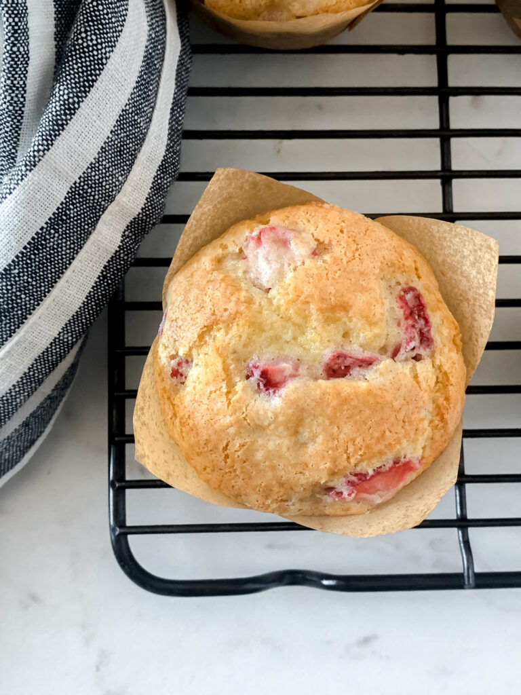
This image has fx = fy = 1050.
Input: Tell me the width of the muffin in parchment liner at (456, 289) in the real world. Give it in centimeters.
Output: I'd put it at 9.9 cm.
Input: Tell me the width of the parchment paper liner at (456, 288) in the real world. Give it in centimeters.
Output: I'd put it at 10.6 cm.
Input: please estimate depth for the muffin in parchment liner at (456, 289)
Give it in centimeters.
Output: About 27.4 cm.
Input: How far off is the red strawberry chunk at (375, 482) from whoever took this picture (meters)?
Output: Somewhere near 0.259 m.
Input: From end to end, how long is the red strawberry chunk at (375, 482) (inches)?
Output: Around 0.9 in long.
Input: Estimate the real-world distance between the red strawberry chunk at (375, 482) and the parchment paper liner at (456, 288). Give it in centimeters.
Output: It comes to 5.6 cm.
